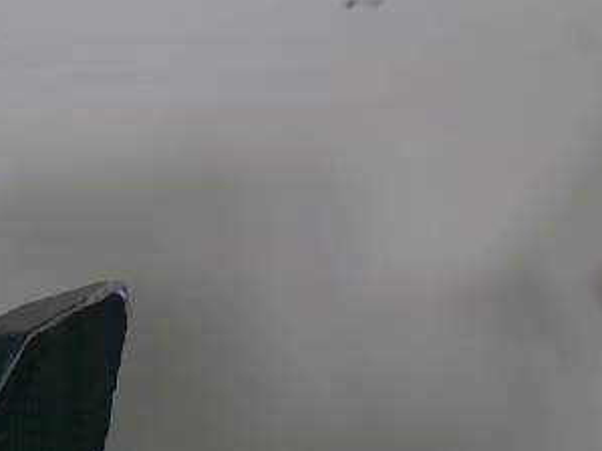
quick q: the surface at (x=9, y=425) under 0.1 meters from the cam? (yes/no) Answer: Yes
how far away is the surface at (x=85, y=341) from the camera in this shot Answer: Approximately 0.089 meters
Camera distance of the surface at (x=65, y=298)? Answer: Approximately 0.095 meters
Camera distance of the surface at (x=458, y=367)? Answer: Approximately 0.142 meters
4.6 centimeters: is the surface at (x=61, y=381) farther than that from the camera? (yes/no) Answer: Yes
